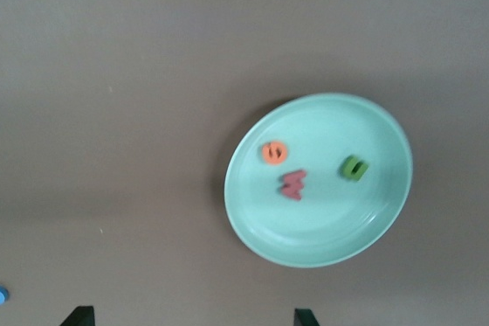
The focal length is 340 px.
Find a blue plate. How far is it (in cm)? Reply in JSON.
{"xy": [340, 215], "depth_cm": 39.8}
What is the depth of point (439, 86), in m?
0.343
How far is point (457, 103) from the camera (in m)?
0.351
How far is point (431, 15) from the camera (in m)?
0.316
